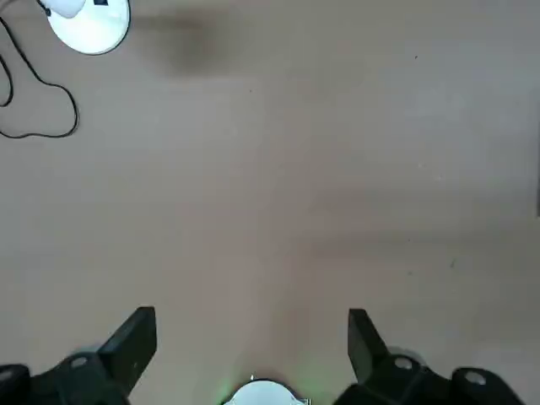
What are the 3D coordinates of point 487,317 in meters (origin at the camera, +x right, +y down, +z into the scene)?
(0.442, 0.227, 0.664)

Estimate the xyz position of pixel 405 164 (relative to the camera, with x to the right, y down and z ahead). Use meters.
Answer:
(0.250, -0.079, 0.610)

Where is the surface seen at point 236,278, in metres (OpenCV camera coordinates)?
(-0.069, 0.143, 0.653)

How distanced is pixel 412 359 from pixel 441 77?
24.32 inches

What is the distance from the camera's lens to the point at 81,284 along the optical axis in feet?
2.160

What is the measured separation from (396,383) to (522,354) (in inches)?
32.00

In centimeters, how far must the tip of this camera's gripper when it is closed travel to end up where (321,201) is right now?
48.3

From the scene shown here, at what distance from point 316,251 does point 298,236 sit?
4.7cm

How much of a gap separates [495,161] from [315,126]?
34.3cm

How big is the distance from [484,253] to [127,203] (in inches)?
27.70

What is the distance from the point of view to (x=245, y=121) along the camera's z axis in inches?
23.56

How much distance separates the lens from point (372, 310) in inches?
26.10

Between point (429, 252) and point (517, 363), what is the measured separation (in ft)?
1.046

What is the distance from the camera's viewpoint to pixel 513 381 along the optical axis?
0.690 m

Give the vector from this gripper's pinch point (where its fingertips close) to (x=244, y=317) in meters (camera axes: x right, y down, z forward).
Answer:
(-0.047, 0.176, 0.512)

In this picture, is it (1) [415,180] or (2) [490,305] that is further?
(2) [490,305]

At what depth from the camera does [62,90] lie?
1.938 ft

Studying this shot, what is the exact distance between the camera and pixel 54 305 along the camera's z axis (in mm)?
667

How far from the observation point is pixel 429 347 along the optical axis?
677 millimetres

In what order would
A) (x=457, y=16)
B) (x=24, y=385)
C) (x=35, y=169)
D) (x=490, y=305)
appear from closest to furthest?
1. (x=24, y=385)
2. (x=457, y=16)
3. (x=35, y=169)
4. (x=490, y=305)

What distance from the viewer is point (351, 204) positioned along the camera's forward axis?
2.049 feet

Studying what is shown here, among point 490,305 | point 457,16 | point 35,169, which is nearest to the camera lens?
point 457,16

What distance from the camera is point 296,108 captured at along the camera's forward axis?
23.38 inches

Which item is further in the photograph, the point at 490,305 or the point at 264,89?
the point at 490,305

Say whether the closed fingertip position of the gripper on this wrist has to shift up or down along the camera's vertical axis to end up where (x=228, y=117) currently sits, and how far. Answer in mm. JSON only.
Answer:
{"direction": "up", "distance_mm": 214}

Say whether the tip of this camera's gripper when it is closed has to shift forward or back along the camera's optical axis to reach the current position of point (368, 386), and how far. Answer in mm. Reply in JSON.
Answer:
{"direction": "back", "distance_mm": 74}
